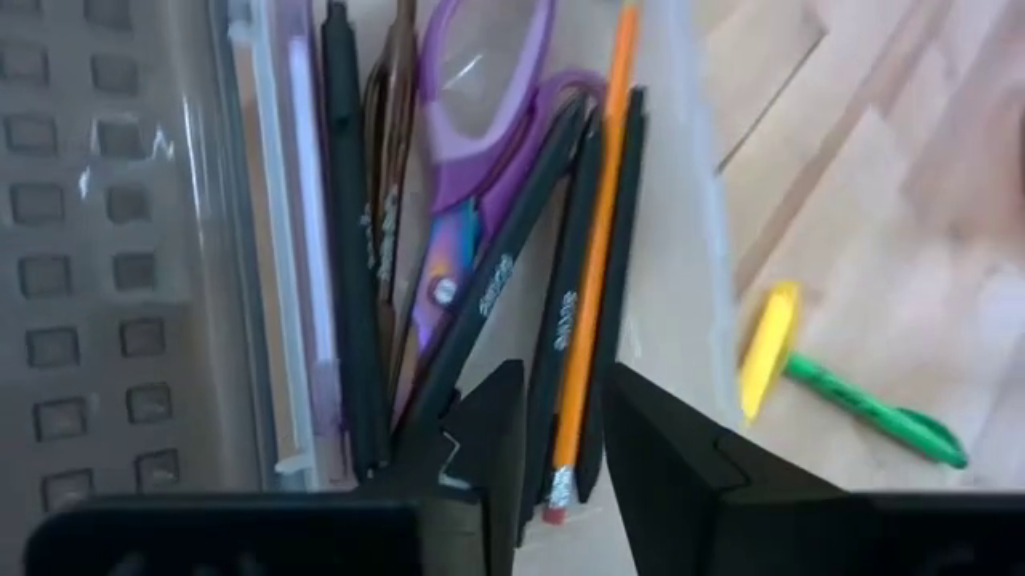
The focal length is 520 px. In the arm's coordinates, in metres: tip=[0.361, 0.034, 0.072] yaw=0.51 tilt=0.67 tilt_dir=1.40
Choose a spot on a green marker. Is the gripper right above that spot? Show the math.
Green marker: pixel (902, 423)
Where the gripper would land: (462, 380)
Error right in the image: about 0.220 m
Error up in the image: about -0.021 m
Image right, in the arm's axes = (cos(yaw), sin(yaw)) = (cos(0.51), sin(0.51)) = (0.873, 0.488)
Image up, in the arm's axes = (-sin(yaw), cos(yaw)) = (-0.488, 0.873)
Move = error right * image right + error up * image up = 0.220 * (0.873, 0.488) + (-0.021) * (-0.488, 0.873) = (0.202, 0.089) m
New position = tip + move = (0.361, 0.034) + (0.202, 0.089) = (0.563, 0.123) m
Distance to move = sqrt(0.202^2 + 0.089^2) = 0.221 m
Lined up (within 0.02 m)? 0.221 >= 0.02, so no
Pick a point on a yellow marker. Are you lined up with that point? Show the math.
Yellow marker: pixel (777, 325)
Where the gripper would land: (462, 380)
Error right in the image: about 0.135 m
Error up in the image: about 0.022 m
Image right, in the arm's axes = (cos(yaw), sin(yaw)) = (cos(0.51), sin(0.51)) = (0.873, 0.488)
Image up, in the arm's axes = (-sin(yaw), cos(yaw)) = (-0.488, 0.873)
Move = error right * image right + error up * image up = 0.135 * (0.873, 0.488) + 0.022 * (-0.488, 0.873) = (0.107, 0.085) m
New position = tip + move = (0.361, 0.034) + (0.107, 0.085) = (0.468, 0.119) m
Distance to move = sqrt(0.107^2 + 0.085^2) = 0.137 m
Lined up (within 0.02 m)? 0.137 >= 0.02, so no
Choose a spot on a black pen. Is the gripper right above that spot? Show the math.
Black pen: pixel (617, 266)
Where the gripper would land: (462, 380)
Error right in the image: about 0.051 m
Error up in the image: about 0.039 m
Image right, in the arm's axes = (cos(yaw), sin(yaw)) = (cos(0.51), sin(0.51)) = (0.873, 0.488)
Image up, in the arm's axes = (-sin(yaw), cos(yaw)) = (-0.488, 0.873)
Move = error right * image right + error up * image up = 0.051 * (0.873, 0.488) + 0.039 * (-0.488, 0.873) = (0.025, 0.059) m
New position = tip + move = (0.361, 0.034) + (0.025, 0.059) = (0.386, 0.093) m
Distance to move = sqrt(0.025^2 + 0.059^2) = 0.064 m
Lined up (within 0.02 m)? 0.064 >= 0.02, so no
